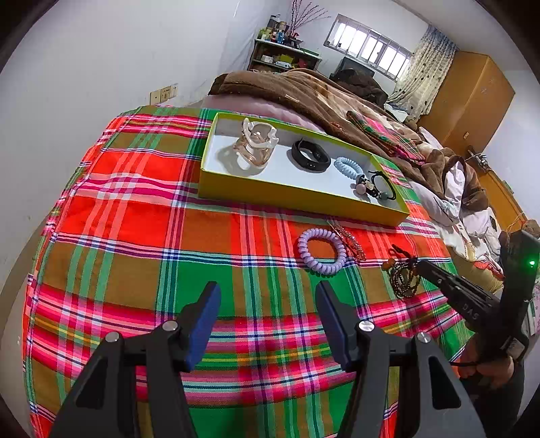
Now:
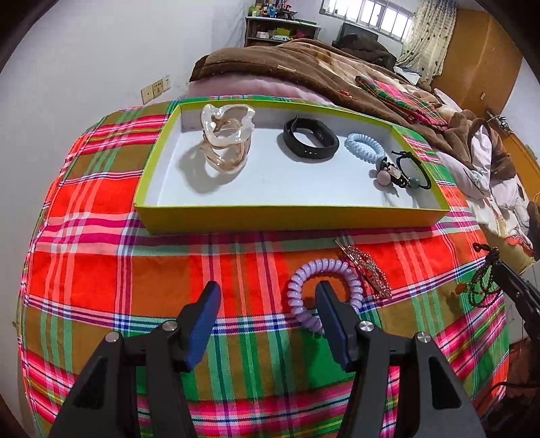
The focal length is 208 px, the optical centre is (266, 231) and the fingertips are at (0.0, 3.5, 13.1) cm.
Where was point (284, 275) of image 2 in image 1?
[294, 236]
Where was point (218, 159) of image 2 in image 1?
[251, 156]
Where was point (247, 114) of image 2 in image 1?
[271, 130]
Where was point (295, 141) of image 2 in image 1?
[300, 155]
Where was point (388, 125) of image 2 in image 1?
[369, 154]
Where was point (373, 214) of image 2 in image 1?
[352, 205]
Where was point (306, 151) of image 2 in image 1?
[308, 163]
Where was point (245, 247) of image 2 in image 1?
[268, 214]
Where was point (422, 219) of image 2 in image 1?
[388, 217]
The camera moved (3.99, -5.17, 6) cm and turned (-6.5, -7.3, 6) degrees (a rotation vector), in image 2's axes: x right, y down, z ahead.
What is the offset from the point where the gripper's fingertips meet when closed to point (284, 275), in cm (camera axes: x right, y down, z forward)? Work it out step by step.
Match in image 1: (294, 236)
Lens distortion: small
Corrected for the turn = (294, 236) rotated by (6.5, 7.3, -6) degrees = (321, 208)
Disparity in y = 208 - 275 = -67 px
Pixels from centre = 208 - 231 = -23 px
Depth = (focal length * move down - pixels from centre * move ahead) / disparity = (208 * (-5.17) - (-23) * 6) / (-67) = (-1075.36 - (-138)) / (-67) = -937.36 / (-67) = 14.0 cm
Right of the camera = (x - centre x) * depth / focal length = (284 - 266) * 14.0 / 208 = 1.2 cm
Down from the camera = (y - centre y) * depth / focal length = (275 - 231) * 14.0 / 208 = 3.0 cm
Offset = (right, down, depth) - fingertips = (1.2, 3.0, 14.0) - (0.0, 3.5, 13.1) = (1.2, -0.5, 0.9) cm
Between the fingers? maybe
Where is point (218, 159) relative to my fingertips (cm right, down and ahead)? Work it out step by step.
Match in image 1: (251, 156)
Lens distortion: small
Corrected for the turn = (251, 156) rotated by (6.5, 7.3, -6) degrees = (268, 129)
Disparity in x = 268 - 218 = 50 px
Pixels from centre = 268 - 266 = 2 px
Depth = (focal length * move right - pixels from centre * move ahead) / disparity = (208 * 3.99 - 2 * 6) / 50 = (829.92 - 12) / 50 = 817.92 / 50 = 16.4 cm
Right of the camera ~ -4.0 cm
Down from the camera ~ -6.1 cm
Offset = (right, down, depth) - fingertips = (-4.0, -6.1, 16.4) - (0.0, 3.5, 13.1) = (-4.0, -9.6, 3.3) cm
Between the fingers? no
